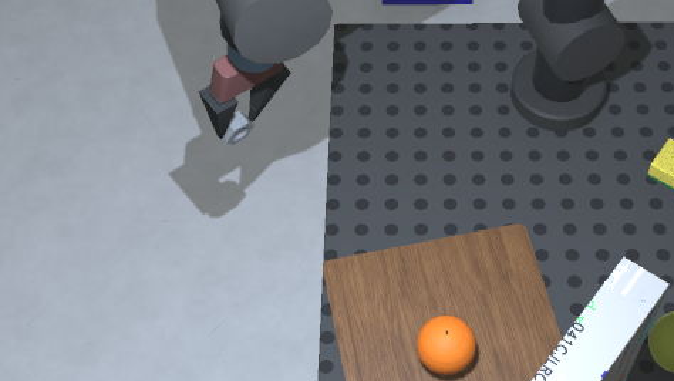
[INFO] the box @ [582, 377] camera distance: 1.02 metres
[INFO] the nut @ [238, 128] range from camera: 1.32 metres
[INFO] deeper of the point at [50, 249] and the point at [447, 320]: the point at [50, 249]
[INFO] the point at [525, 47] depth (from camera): 1.61 metres
